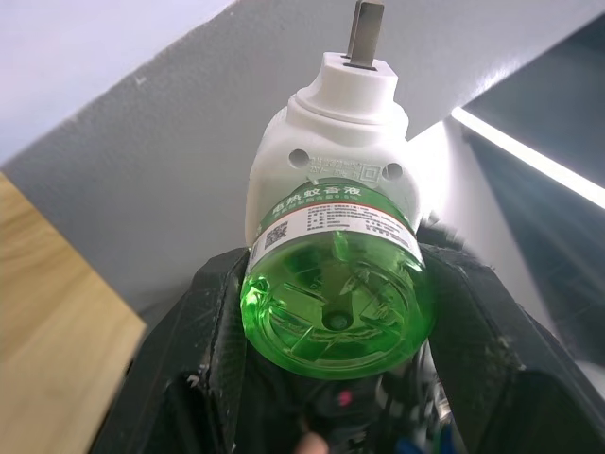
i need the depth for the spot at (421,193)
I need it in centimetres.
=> ~9.8 centimetres
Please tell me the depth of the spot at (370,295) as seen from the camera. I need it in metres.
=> ~0.081 metres
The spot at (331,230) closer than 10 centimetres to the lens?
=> yes
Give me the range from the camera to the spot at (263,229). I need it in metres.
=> ~0.089 metres
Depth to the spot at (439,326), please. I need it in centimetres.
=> ~8.2 centimetres
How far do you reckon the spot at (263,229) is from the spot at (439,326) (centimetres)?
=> ~4.6 centimetres
